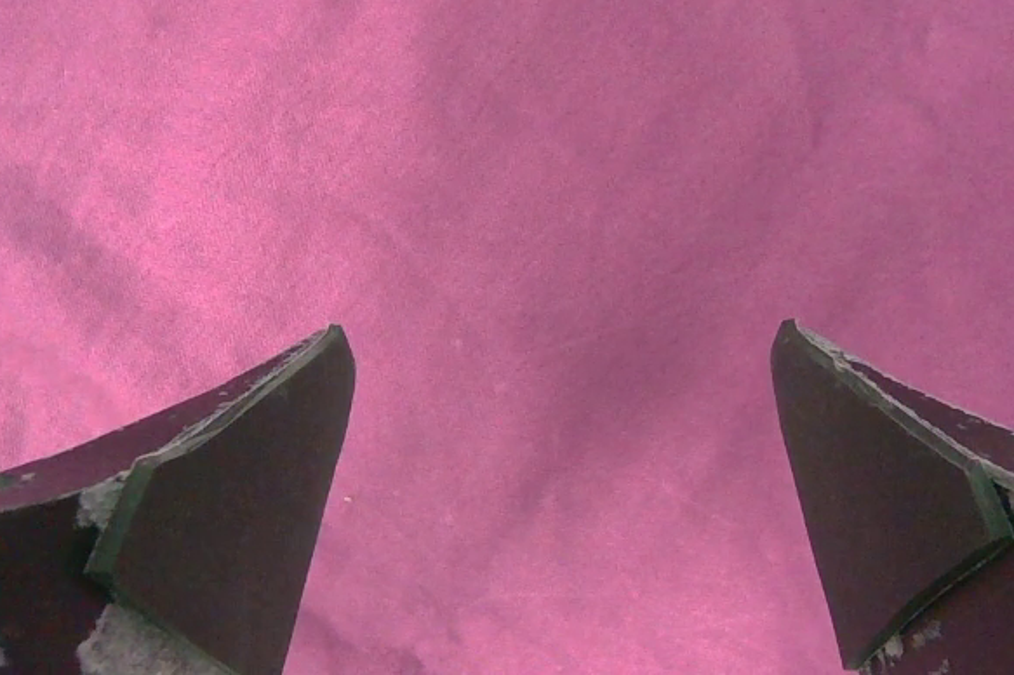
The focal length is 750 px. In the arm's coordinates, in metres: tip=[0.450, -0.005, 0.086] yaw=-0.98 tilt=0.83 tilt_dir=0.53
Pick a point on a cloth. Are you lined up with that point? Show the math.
Cloth: pixel (553, 108)
Spot straight below the gripper: (547, 302)
Error right in the image: about 0.002 m
Error up in the image: about 0.055 m
Image right, in the arm's axes = (cos(yaw), sin(yaw)) = (cos(-0.98), sin(-0.98)) = (0.557, -0.830)
Image up, in the arm's axes = (-sin(yaw), cos(yaw)) = (0.830, 0.557)
Move = error right * image right + error up * image up = 0.002 * (0.557, -0.830) + 0.055 * (0.830, 0.557) = (0.047, 0.029) m
Target = tip + move = (0.450, -0.005) + (0.047, 0.029) = (0.497, 0.024) m
Length of the move = sqrt(0.047^2 + 0.029^2) = 0.055 m
Lined up (within 0.02 m)? 0.055 >= 0.02, so no
